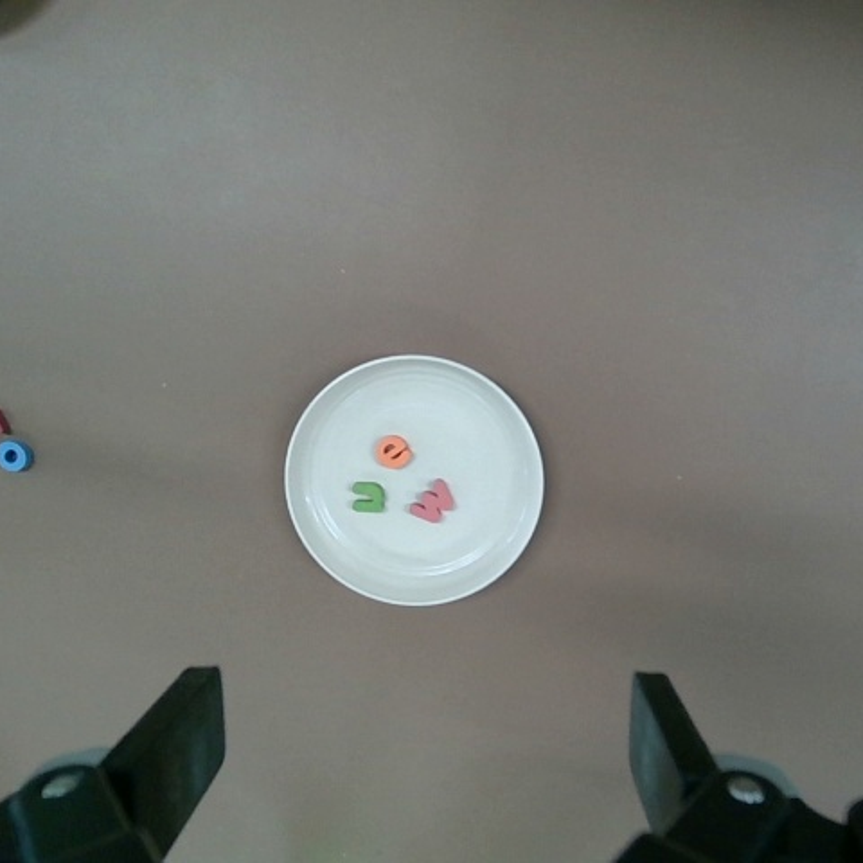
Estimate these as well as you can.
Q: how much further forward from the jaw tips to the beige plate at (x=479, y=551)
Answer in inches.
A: About 15.3 in
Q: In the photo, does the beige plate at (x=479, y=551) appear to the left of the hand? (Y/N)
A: N
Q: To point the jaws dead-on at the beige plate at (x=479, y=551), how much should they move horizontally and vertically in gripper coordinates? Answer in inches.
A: 0.6 in to the right and 3.1 in down
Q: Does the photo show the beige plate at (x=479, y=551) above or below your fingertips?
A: Above
